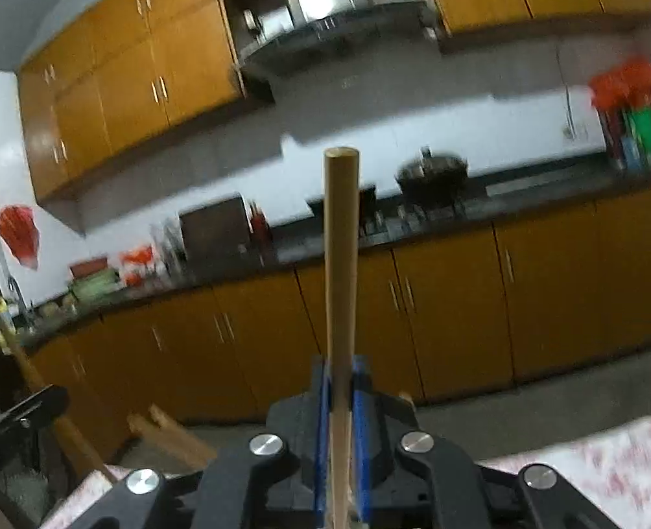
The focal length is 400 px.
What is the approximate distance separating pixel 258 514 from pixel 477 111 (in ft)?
6.580

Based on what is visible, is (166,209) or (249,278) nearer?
(249,278)

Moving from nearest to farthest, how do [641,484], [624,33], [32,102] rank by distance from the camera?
1. [641,484]
2. [624,33]
3. [32,102]

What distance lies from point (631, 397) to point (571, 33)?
5.582ft

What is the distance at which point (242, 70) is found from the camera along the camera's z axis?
1616mm

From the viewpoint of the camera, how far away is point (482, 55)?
1667 mm

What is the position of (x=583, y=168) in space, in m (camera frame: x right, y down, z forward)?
(1.273, -0.481, 1.638)

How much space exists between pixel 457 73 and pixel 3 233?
2676 mm

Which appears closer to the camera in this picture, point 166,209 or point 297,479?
point 297,479

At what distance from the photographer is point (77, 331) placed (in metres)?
1.700

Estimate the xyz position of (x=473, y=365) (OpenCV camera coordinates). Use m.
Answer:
(0.591, 0.406, 1.483)

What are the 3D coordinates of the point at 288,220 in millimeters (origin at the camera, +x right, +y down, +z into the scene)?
(-198, -236, 2103)

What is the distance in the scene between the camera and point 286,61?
65.63 inches

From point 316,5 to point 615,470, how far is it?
1.865 metres

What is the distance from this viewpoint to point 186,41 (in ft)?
5.255

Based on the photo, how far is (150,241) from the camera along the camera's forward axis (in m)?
2.351

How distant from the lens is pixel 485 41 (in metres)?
1.551

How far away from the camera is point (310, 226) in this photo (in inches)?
81.35

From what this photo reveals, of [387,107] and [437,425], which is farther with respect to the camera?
[387,107]

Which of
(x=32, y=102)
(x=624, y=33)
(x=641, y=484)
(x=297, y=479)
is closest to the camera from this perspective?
(x=297, y=479)

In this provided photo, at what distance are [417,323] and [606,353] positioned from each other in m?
0.843

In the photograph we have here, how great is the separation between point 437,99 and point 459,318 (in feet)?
3.508

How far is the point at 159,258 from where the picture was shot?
7.508ft
